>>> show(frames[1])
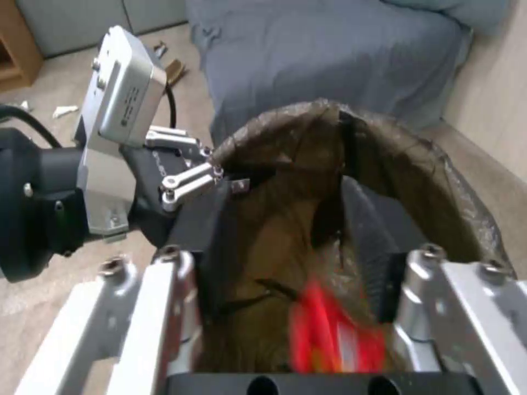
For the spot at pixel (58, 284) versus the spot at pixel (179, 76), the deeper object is the spot at pixel (179, 76).
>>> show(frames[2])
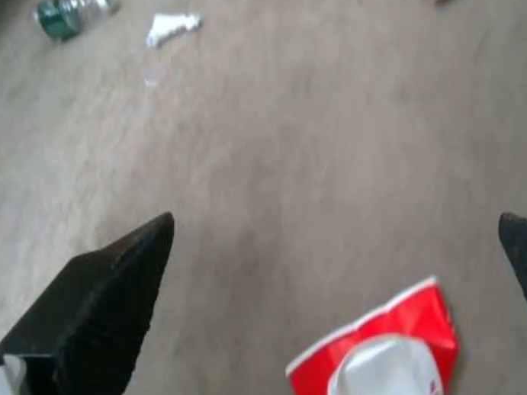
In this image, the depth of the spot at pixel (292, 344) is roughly 0.37 m.
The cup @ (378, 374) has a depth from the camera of 0.29 m.
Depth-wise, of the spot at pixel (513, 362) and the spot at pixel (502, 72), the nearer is the spot at pixel (513, 362).
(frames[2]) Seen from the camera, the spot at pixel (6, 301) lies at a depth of 0.60 m.
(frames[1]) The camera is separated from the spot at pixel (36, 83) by 1.55 m.
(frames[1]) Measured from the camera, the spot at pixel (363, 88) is 0.72 m away.
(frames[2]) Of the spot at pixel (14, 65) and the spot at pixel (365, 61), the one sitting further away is the spot at pixel (14, 65).
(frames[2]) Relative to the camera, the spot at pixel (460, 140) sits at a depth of 0.38 m.
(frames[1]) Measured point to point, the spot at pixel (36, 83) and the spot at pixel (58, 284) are 1.34 m apart.
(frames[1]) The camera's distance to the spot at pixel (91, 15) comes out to 1.70 m.
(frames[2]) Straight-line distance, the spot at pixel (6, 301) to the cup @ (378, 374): 0.57 m.
